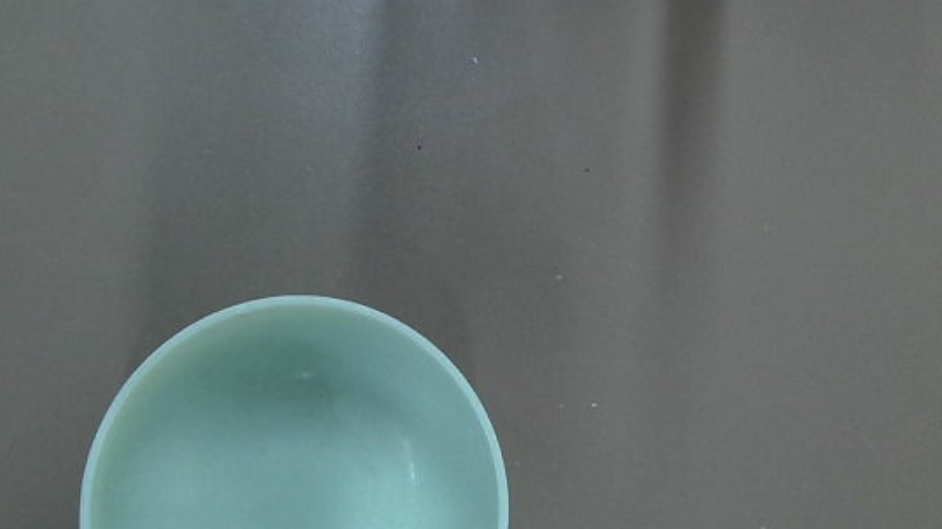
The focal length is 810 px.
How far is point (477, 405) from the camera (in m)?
0.27
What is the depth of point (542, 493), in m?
0.32
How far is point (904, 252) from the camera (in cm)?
33.9
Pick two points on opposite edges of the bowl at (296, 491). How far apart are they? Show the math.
Actual size ~ 13.5 cm
Edges: (81, 503), (507, 503)
Size in the image = 507 - 81 = 426 px
